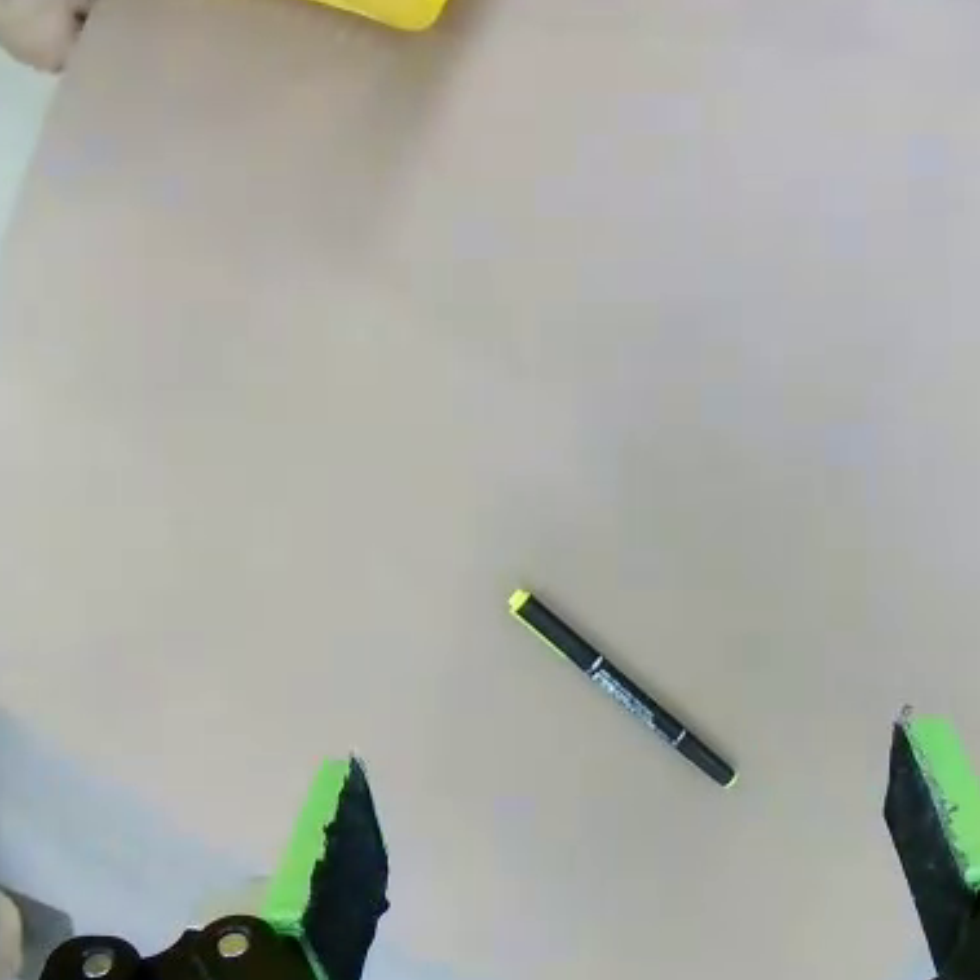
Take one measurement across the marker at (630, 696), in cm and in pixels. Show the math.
Real size ~ 13.5 cm
Edges: (513, 595), (732, 785)
Apparent size = sqrt((732 - 513)**2 + (785 - 595)**2) = 290 px
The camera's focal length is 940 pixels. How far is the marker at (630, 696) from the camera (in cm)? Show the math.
Depth = focal length * real size / apparent size = 940 * 13.5 / 290 = 43.8 cm
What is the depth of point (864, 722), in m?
0.408
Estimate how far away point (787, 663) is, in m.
0.409
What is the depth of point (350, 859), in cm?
12.1
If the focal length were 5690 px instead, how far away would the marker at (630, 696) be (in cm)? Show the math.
Depth = focal length * real size / apparent size = 5690 * 13.5 / 290 = 264.9 cm
